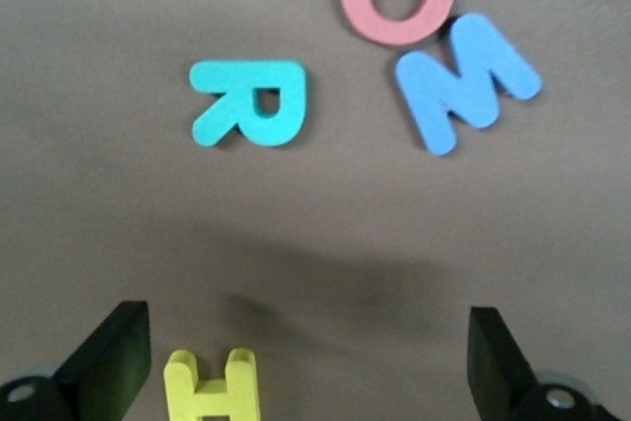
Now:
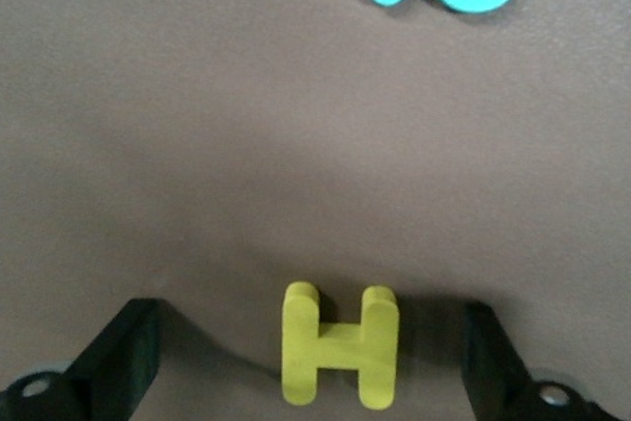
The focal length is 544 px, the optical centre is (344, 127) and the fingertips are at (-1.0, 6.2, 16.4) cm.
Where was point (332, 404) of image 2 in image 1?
out of view
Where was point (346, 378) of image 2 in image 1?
out of view
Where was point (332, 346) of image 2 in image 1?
[206, 399]
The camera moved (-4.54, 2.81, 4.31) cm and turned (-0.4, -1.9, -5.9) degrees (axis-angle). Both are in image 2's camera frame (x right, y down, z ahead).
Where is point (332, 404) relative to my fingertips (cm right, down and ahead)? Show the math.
In image 1: out of view, so can't triangulate
Depth by eye ~ 14.8 cm
Right of the camera = (x - centre x) * depth / focal length = (332 - 344) * 14.8 / 544 = -0.3 cm
Down from the camera = (y - centre y) * depth / focal length = (404 - 127) * 14.8 / 544 = 7.5 cm
From the fingertips = (right, down, depth) - fingertips = (-0.3, 7.5, 14.8) - (-1.0, 6.2, 16.4) = (0.7, 1.3, -1.6) cm
If I closed now, would that point be between the fingertips? maybe
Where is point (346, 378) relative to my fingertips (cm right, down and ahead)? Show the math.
In image 1: out of view, so can't triangulate
Depth by eye ~ 14.6 cm
Right of the camera = (x - centre x) * depth / focal length = (346 - 344) * 14.6 / 544 = 0.1 cm
Down from the camera = (y - centre y) * depth / focal length = (378 - 127) * 14.6 / 544 = 6.7 cm
From the fingertips = (right, down, depth) - fingertips = (0.1, 6.7, 14.6) - (-1.0, 6.2, 16.4) = (1.1, 0.5, -1.8) cm
If I closed now, would that point be between the fingertips? yes
